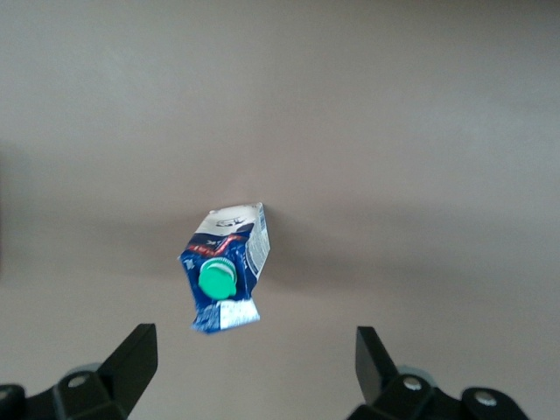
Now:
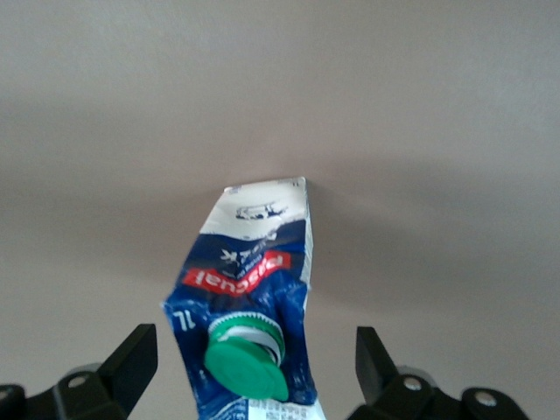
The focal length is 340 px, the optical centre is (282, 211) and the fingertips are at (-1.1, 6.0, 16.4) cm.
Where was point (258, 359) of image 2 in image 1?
[223, 275]
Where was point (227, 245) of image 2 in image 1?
[210, 238]
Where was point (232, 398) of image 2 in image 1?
[212, 303]
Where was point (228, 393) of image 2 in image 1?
[210, 300]
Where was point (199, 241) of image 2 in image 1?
[195, 236]
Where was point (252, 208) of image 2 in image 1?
[226, 221]
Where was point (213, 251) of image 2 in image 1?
[202, 240]
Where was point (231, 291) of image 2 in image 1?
[211, 254]
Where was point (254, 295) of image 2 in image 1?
[221, 253]
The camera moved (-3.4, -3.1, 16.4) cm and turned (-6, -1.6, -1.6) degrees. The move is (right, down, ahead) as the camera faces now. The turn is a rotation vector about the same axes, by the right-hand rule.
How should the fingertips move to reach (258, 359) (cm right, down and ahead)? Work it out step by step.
Same point in image 1: (223, 275)
Lens distortion: small
With the camera's turn undone = (223, 275) rotated by (6, 1.6, 1.6) degrees = (232, 237)
Disparity in y = 237 - 359 = -122 px
Pixels from centre = 237 - 211 = 26 px
Depth = (focal length * move down - pixels from centre * move ahead) / disparity = (340 * (-3.1) - 26 * 16.4) / (-122) = (-1054 - 426.4) / (-122) = -1480.4 / (-122) = 12.1 cm
Right of the camera = (x - centre x) * depth / focal length = (258 - 282) * 12.1 / 340 = -0.9 cm
Down from the camera = (y - centre y) * depth / focal length = (359 - 211) * 12.1 / 340 = 5.3 cm
From the fingertips = (right, down, depth) - fingertips = (-0.9, 5.3, 12.1) - (-1.1, 6.0, 16.4) = (0.2, -0.7, -4.3) cm
Would the fingertips close on that exact spot? maybe
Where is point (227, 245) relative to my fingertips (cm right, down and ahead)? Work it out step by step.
Same point in image 1: (210, 238)
Lens distortion: small
With the camera's turn undone = (210, 238) rotated by (6, 1.6, 1.6) degrees = (220, 200)
Disparity in y = 200 - 245 = -45 px
Pixels from centre = 200 - 211 = -11 px
Depth = (focal length * move down - pixels from centre * move ahead) / disparity = (340 * (-3.1) - (-11) * 16.4) / (-45) = (-1054 - (-180.4)) / (-45) = -873.6 / (-45) = 19.4 cm
Right of the camera = (x - centre x) * depth / focal length = (227 - 282) * 19.4 / 340 = -3.1 cm
Down from the camera = (y - centre y) * depth / focal length = (245 - 211) * 19.4 / 340 = 1.9 cm
From the fingertips = (right, down, depth) - fingertips = (-3.1, 1.9, 19.4) - (-1.1, 6.0, 16.4) = (-2.0, -4.1, 3.0) cm
Would the fingertips close on that exact spot? no
